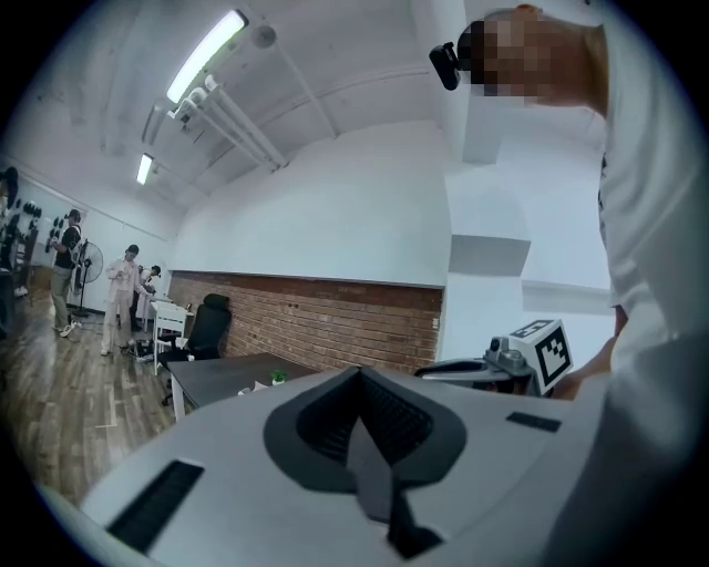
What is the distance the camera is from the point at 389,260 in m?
0.992

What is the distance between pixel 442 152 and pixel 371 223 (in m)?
0.862

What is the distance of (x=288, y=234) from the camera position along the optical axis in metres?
1.346

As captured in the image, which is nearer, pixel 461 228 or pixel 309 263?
pixel 461 228

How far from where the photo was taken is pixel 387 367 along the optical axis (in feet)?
3.233

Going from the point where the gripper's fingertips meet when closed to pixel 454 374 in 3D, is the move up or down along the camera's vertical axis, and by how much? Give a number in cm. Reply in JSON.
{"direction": "down", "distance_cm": 5.3}

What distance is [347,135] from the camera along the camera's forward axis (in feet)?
4.756

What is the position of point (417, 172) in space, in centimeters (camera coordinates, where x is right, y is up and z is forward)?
(45.9, 83.7, 106.2)

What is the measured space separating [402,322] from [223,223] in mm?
2618

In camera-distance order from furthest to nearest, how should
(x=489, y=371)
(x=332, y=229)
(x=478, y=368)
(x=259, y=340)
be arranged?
(x=259, y=340)
(x=332, y=229)
(x=478, y=368)
(x=489, y=371)

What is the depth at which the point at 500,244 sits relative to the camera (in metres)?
0.625

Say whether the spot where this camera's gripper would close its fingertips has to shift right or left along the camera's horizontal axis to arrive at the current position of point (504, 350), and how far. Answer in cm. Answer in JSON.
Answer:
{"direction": "right", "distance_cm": 19.3}

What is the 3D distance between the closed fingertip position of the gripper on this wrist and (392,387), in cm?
2.8

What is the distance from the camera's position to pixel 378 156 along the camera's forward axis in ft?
4.001

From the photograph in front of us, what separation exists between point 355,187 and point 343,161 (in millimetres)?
418

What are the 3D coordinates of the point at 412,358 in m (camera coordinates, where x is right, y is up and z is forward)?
(0.352, -0.452, 0.947)

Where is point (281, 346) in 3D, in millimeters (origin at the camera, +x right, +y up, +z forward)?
(-613, -515, 1291)

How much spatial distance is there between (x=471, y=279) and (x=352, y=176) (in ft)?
3.874

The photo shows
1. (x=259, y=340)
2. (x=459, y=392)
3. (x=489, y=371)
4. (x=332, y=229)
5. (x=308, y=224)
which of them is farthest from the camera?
(x=259, y=340)

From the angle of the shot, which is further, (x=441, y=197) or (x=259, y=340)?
(x=259, y=340)

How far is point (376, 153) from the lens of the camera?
4.066 feet

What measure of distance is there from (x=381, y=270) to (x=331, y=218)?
0.583 metres

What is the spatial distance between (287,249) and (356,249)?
2.004 feet

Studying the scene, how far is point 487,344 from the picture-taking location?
2.161 feet

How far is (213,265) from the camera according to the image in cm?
177.3

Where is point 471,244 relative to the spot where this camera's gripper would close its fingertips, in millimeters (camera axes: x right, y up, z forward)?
(537, 244, 573)

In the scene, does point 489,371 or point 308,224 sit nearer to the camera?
point 489,371
